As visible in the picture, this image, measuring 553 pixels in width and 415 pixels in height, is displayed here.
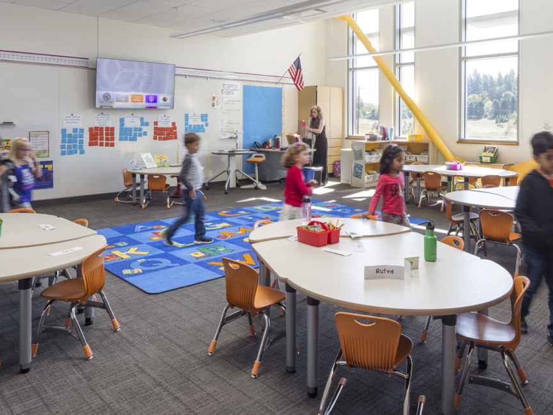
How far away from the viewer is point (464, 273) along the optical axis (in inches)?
113

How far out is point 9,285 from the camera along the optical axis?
5010mm

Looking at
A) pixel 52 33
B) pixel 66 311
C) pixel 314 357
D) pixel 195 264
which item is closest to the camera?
pixel 314 357

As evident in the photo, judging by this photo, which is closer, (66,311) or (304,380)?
(304,380)

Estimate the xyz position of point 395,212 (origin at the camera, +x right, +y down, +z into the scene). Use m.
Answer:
(1.08, 0.04, 4.69)

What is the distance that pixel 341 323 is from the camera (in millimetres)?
2435

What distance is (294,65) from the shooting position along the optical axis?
11.8m

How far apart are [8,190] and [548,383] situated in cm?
478

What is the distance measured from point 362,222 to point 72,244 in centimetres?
224

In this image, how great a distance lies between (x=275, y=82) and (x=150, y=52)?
10.8 feet

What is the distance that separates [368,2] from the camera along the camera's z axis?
314 inches

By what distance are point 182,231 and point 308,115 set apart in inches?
254

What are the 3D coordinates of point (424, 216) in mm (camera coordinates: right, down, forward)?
(2403, 145, 8372)

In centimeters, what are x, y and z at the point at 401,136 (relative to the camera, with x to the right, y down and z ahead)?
(300, -171, 1239)

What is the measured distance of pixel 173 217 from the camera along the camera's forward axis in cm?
835

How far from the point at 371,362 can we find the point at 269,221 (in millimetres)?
5320

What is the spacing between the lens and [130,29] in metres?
10.2

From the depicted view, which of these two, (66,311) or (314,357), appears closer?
(314,357)

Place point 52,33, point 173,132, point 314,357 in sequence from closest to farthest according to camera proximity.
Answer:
1. point 314,357
2. point 52,33
3. point 173,132

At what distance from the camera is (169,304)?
14.6 ft

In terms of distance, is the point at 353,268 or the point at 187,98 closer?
the point at 353,268

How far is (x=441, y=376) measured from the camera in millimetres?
2835

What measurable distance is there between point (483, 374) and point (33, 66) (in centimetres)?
862
